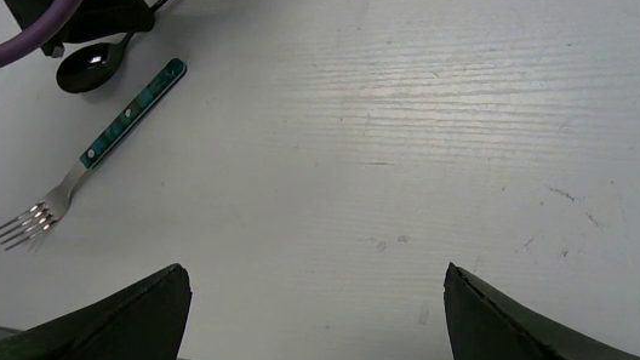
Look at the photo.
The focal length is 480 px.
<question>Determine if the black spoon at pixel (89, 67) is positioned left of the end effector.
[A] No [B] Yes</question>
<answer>B</answer>
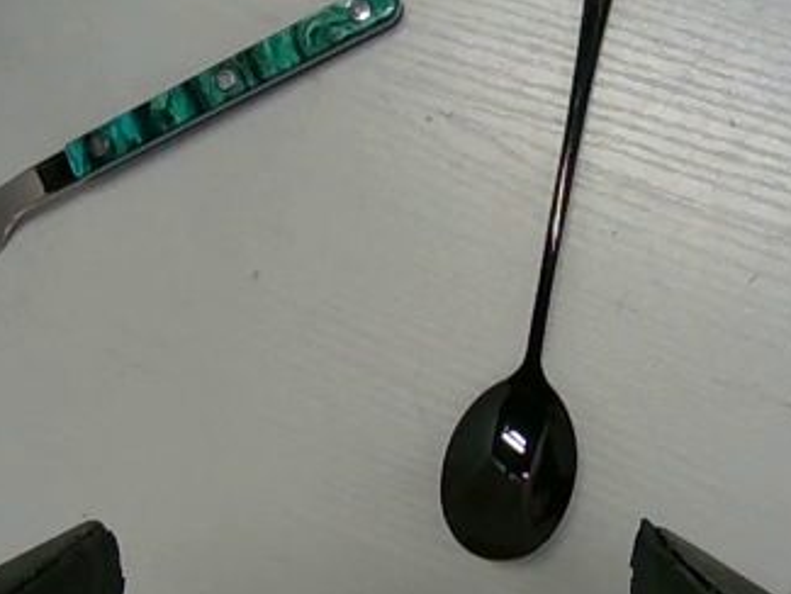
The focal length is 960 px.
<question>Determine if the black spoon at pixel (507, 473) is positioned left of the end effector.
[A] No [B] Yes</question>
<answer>A</answer>
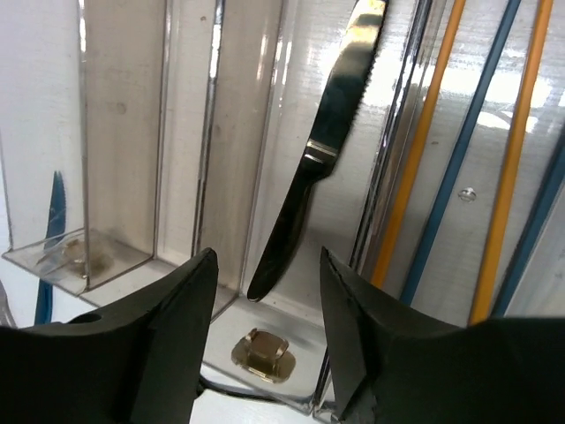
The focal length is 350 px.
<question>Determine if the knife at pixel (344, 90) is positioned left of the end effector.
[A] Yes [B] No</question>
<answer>B</answer>
